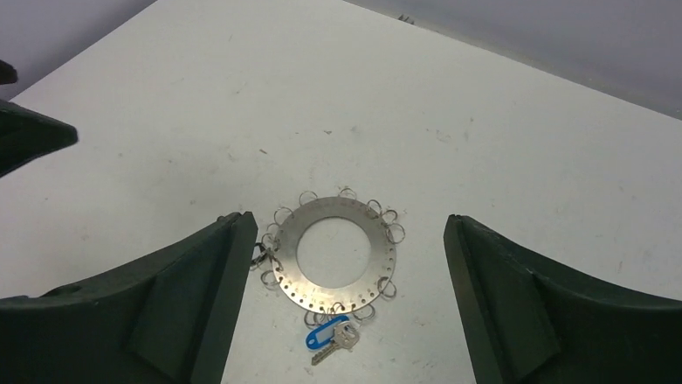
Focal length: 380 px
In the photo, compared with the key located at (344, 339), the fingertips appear higher.
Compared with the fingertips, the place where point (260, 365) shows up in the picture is lower.
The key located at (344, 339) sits 27.6 cm from the gripper's fingertips.
